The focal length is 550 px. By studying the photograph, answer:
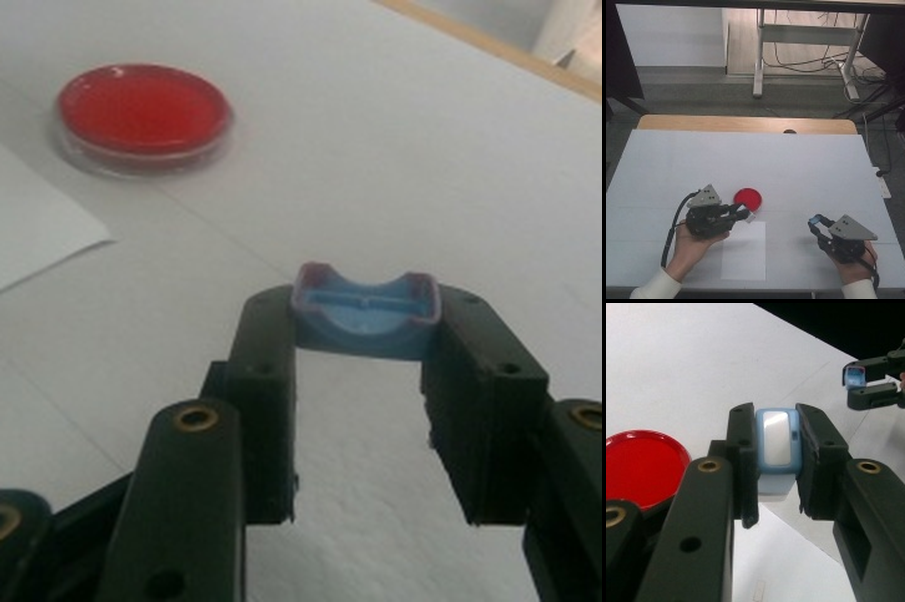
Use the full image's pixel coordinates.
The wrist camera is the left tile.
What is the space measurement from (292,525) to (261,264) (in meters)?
0.100

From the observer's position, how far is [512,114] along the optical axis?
13.21 inches

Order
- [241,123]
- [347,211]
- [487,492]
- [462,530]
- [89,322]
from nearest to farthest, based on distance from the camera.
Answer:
[487,492]
[462,530]
[89,322]
[347,211]
[241,123]

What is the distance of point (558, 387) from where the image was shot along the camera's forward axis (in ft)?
0.632

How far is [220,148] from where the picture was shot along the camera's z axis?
26.1 cm

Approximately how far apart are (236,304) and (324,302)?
115 millimetres

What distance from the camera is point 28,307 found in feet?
0.594

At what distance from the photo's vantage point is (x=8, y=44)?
0.298 metres

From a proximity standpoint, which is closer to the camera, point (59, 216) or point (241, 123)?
point (59, 216)

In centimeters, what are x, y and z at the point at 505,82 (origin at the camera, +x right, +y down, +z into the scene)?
(14.0, -15.0, 36.8)

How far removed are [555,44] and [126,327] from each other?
1949 millimetres

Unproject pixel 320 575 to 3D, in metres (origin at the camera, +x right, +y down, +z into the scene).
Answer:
(0.005, 0.070, 0.138)

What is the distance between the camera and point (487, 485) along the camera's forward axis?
6.8 centimetres

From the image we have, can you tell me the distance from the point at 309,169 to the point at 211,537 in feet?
0.761

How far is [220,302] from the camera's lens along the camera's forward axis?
19.5cm

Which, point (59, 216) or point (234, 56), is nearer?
point (59, 216)

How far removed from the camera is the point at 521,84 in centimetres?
36.7
